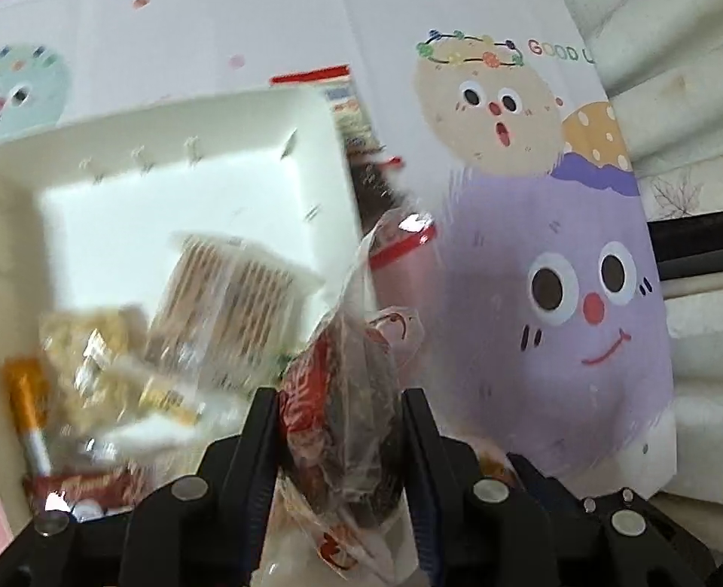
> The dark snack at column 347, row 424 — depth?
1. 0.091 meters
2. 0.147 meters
1.
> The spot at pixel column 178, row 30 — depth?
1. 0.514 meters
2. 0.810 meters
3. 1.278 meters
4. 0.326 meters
4.
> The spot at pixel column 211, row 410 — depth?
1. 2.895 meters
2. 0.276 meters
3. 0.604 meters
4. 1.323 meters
2.
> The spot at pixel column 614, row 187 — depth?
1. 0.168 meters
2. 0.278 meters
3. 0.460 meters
3.
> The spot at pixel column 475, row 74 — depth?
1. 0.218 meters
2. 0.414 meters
2.
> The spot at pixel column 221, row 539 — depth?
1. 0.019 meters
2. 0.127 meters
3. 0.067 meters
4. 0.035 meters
3.
